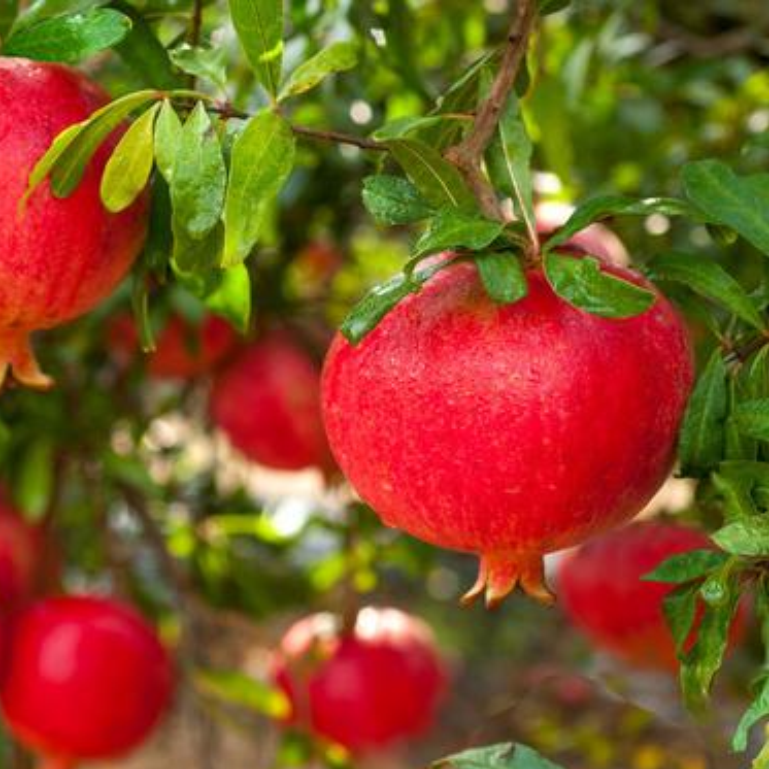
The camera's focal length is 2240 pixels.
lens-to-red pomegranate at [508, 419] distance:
21.7in
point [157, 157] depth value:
22.1in
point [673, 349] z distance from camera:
22.7in
